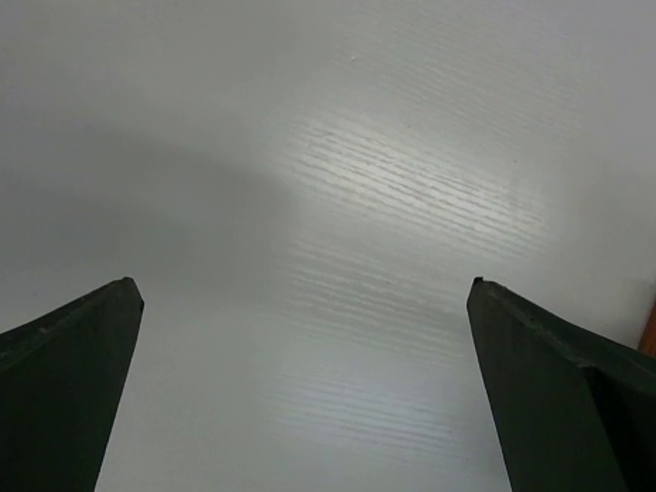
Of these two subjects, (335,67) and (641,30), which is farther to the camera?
(641,30)

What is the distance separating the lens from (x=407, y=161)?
28.9 cm

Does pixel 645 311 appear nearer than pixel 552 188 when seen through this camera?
No

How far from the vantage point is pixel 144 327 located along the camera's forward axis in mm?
279

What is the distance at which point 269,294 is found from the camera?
28.9cm

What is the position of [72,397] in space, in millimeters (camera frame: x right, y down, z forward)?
(-51, 30, 111)

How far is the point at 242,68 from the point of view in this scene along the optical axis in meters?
0.262

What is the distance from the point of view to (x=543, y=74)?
294 mm

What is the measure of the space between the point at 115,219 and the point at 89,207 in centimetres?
1.3

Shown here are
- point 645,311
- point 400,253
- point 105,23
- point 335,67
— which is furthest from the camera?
point 645,311

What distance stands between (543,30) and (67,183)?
9.99 inches

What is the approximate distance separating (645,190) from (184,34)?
27.1cm

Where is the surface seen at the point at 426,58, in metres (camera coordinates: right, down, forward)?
(0.050, -0.096, 0.279)

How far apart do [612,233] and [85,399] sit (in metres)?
0.304

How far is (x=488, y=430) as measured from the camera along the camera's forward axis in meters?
0.336

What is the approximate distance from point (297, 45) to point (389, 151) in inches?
2.77

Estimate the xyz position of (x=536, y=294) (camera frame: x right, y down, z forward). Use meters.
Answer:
(0.121, 0.028, 0.323)

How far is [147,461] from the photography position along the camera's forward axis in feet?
0.968

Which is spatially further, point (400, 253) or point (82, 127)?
point (400, 253)

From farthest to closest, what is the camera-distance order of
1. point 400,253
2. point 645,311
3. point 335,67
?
point 645,311
point 400,253
point 335,67

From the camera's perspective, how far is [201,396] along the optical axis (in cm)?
29.3

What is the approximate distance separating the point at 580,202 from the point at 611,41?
0.090m

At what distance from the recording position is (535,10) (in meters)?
0.285
